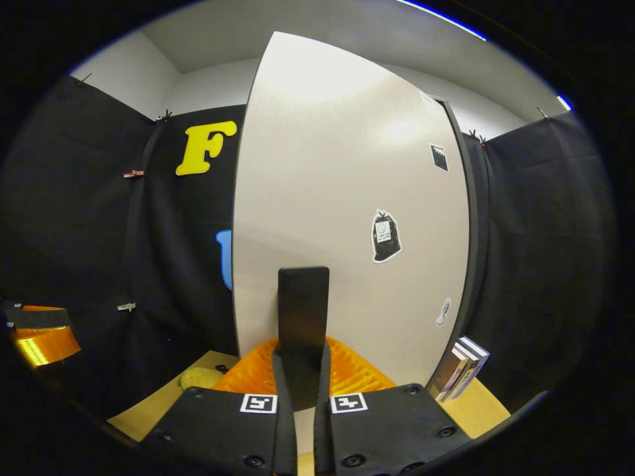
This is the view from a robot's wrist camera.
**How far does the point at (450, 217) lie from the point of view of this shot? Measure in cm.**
approximately 26.2 cm

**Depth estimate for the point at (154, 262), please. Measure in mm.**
approximately 794 mm

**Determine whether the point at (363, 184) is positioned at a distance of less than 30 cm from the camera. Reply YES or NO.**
YES

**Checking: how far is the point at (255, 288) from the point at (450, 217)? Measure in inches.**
approximately 10.9 in

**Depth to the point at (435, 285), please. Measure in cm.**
approximately 24.7 cm

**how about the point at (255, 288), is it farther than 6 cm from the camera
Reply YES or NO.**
YES

